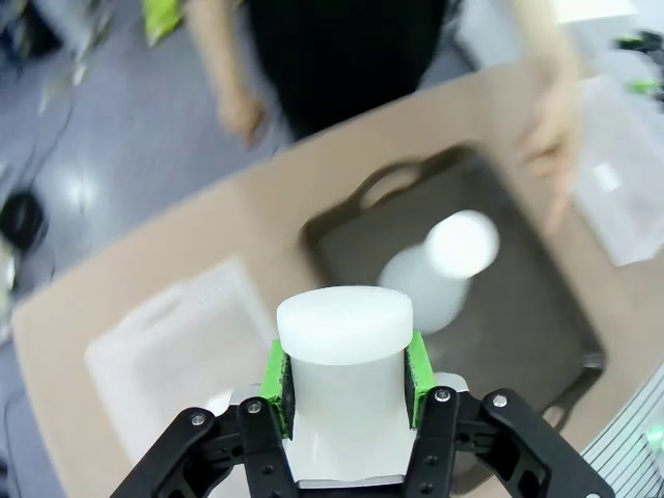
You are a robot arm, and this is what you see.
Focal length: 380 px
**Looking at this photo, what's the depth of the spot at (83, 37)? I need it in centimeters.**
The depth is 165.7 cm.

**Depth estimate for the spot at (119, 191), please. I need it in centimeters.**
Roughly 145.5 cm.

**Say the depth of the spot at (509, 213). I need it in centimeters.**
It's about 48.3 cm away.

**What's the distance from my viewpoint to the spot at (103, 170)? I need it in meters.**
I'd say 1.493 m.

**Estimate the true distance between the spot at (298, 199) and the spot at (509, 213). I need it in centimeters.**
Close to 29.4 cm.

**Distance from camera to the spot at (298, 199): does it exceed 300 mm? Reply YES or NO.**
YES

